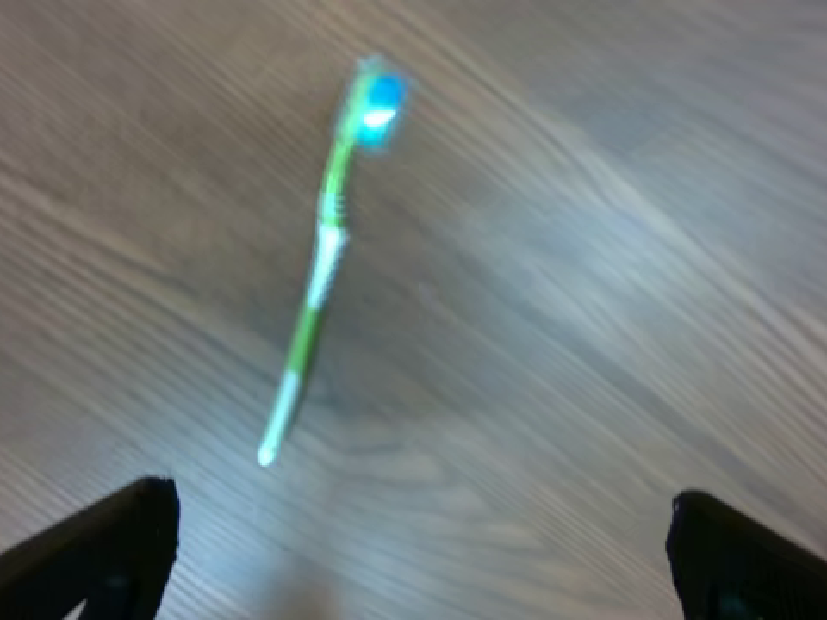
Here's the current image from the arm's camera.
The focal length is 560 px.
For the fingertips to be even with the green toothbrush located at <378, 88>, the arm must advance 20 cm.
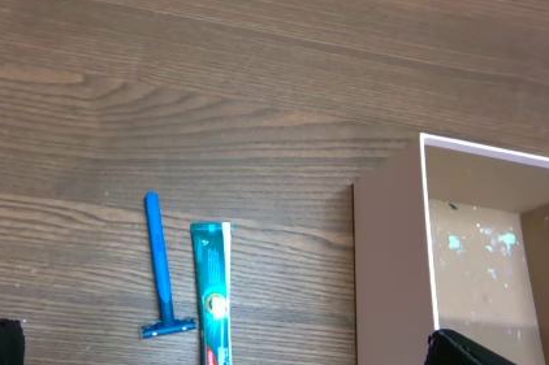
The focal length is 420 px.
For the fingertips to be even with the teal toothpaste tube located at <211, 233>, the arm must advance 23 cm.
